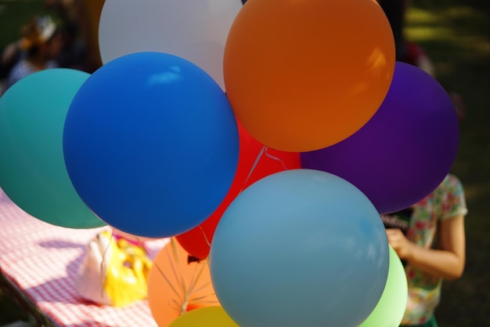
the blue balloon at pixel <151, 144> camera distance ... 1.47 m.
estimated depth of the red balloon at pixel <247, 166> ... 1.68 m.
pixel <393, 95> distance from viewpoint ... 1.64 m.
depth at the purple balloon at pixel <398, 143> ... 1.61 m.
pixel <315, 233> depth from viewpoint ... 1.45 m.
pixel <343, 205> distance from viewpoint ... 1.48 m.
